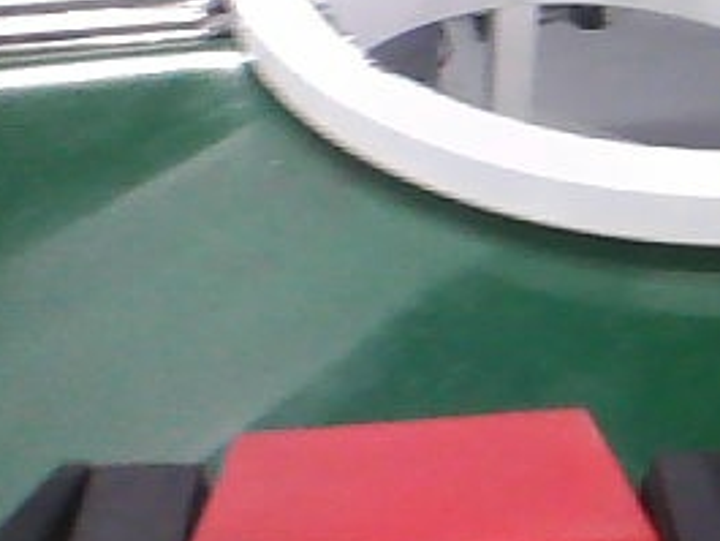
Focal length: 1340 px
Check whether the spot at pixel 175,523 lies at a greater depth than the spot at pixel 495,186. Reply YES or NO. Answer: NO
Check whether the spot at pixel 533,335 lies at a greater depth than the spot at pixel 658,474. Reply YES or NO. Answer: YES
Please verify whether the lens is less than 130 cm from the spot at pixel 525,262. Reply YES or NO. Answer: YES
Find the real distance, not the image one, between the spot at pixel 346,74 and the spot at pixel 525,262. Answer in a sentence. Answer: The vector from the spot at pixel 346,74 to the spot at pixel 525,262 has a length of 15.1 cm.
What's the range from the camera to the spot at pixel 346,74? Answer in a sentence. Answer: The camera sees the spot at pixel 346,74 at a depth of 74.0 cm.
